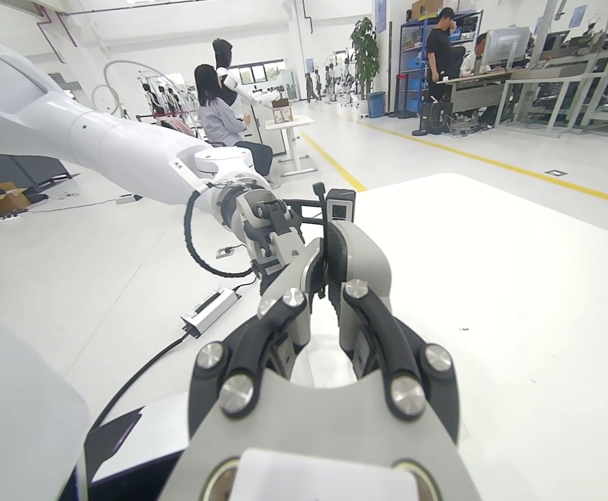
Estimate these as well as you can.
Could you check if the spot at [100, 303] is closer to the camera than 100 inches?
Yes
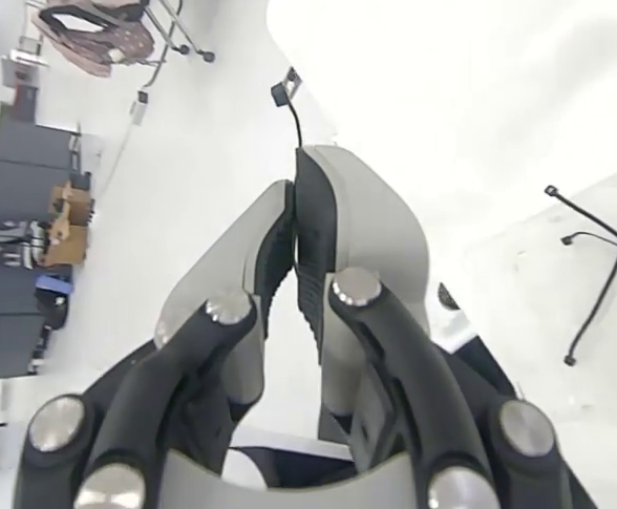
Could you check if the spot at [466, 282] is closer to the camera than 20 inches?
Yes
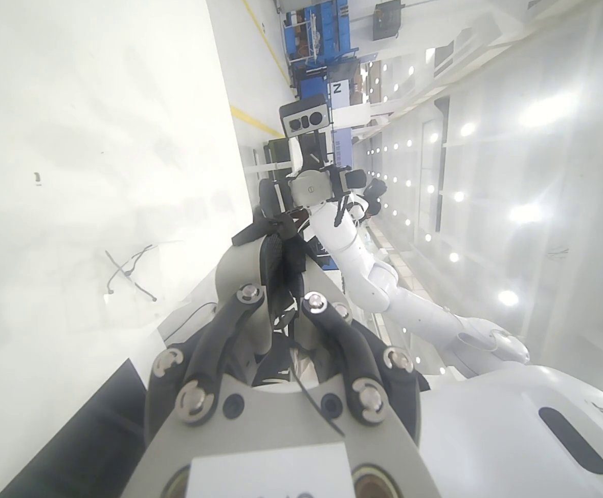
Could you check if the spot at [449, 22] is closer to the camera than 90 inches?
No
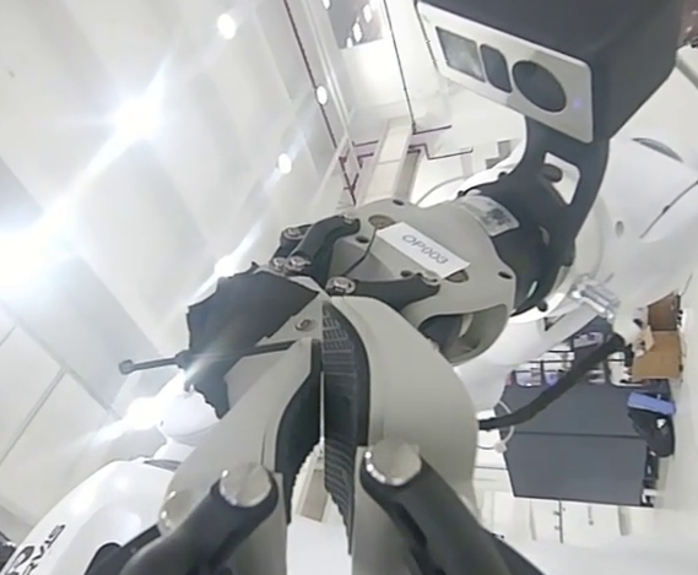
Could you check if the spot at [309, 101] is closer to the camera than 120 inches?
No
